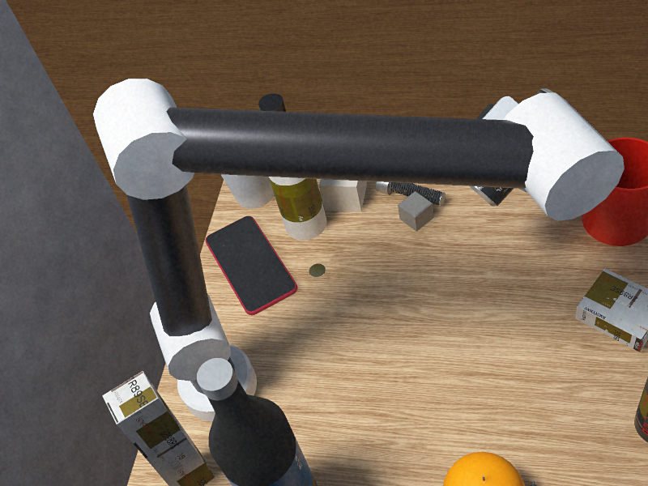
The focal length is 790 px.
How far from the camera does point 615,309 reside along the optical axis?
92.6 centimetres

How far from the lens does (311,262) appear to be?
3.538ft

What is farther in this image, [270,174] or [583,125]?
[270,174]

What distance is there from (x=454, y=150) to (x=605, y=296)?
421mm

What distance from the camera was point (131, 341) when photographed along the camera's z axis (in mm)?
1417

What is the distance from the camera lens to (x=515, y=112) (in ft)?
2.062

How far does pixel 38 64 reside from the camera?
1116mm

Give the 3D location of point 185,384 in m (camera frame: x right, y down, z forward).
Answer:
(-0.166, 0.170, 0.951)

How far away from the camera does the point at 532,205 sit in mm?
1076

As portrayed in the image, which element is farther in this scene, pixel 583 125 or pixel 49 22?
pixel 49 22

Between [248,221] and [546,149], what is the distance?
23.65 inches

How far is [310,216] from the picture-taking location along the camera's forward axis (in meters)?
1.069

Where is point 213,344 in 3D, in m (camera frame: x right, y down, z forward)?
(-0.118, 0.109, 0.845)

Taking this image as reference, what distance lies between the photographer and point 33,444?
113.0 centimetres

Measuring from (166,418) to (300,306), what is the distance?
29.9 cm

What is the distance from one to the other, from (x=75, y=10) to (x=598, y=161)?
306.2 centimetres

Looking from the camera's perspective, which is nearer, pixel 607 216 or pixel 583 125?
pixel 583 125
